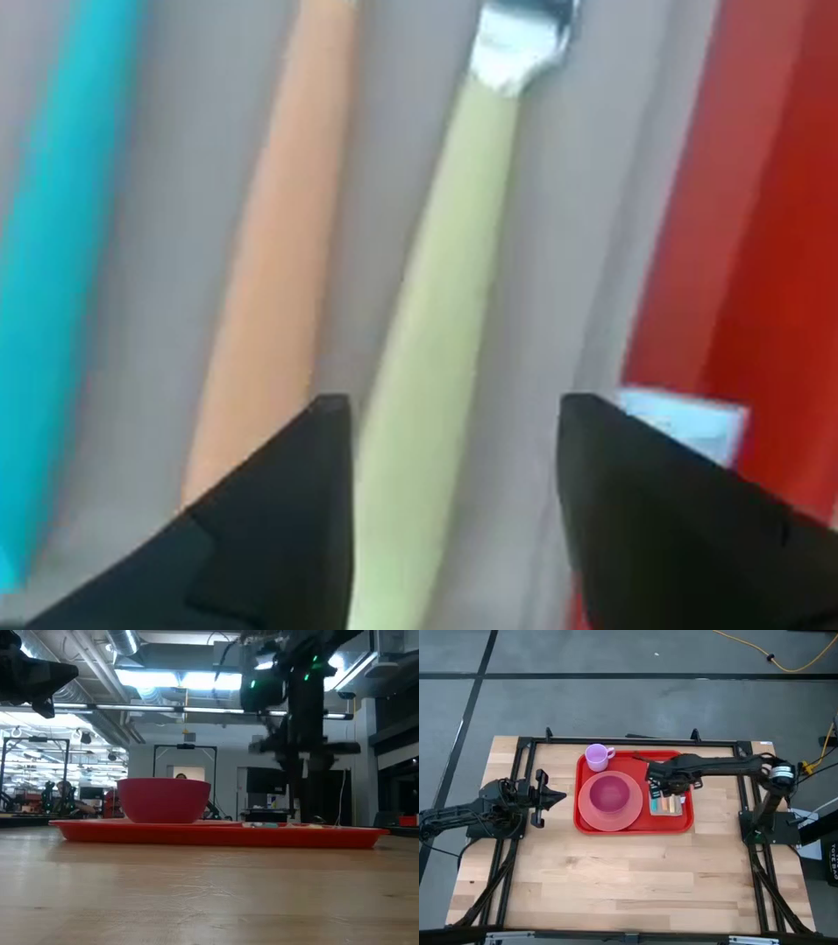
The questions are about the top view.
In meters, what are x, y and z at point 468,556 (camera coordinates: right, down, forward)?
(0.009, 0.044, 0.166)

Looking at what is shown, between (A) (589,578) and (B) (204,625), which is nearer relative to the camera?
(B) (204,625)

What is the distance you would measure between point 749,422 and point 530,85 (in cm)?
7.3

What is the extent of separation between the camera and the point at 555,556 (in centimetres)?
17.0

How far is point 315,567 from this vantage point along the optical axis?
7.9 centimetres

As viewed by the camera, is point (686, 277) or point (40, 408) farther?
point (686, 277)

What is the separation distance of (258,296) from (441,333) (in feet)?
0.11

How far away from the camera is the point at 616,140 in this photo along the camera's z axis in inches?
6.21

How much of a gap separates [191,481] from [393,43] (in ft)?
0.27

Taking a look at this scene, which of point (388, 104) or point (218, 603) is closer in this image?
point (218, 603)

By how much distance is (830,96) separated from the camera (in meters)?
0.16

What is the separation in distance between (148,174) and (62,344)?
3.2cm

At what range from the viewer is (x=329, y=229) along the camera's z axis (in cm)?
15.4

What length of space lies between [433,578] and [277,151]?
81mm

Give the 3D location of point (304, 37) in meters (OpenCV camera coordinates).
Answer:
(-0.019, -0.045, 0.146)

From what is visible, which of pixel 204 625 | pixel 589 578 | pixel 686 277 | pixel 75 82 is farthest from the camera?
pixel 686 277

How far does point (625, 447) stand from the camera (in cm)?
9.1

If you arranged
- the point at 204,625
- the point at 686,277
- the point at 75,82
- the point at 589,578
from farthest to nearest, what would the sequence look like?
the point at 686,277 → the point at 75,82 → the point at 589,578 → the point at 204,625

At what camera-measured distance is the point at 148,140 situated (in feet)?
0.49

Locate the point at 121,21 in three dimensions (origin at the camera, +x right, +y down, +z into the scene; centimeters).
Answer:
(-4.8, -4.7, 14.1)

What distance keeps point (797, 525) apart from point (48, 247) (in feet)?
0.38

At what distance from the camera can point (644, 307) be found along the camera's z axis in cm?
16.8

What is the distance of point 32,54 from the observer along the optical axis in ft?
0.47
